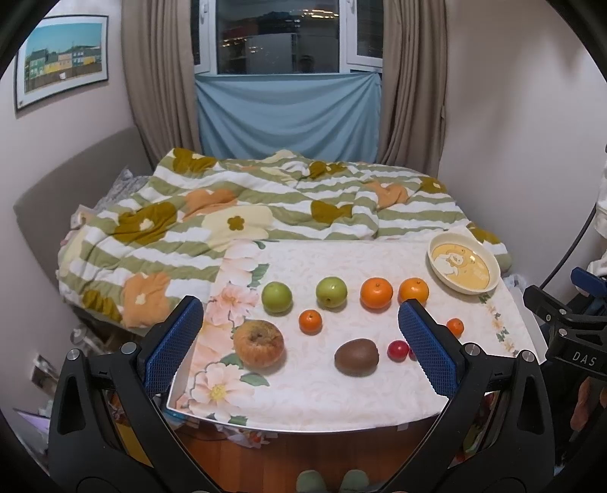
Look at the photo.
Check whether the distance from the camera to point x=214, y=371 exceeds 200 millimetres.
Yes

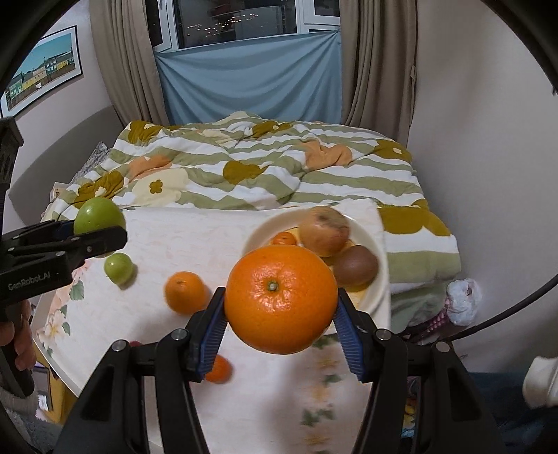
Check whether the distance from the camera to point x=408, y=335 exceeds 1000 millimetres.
No

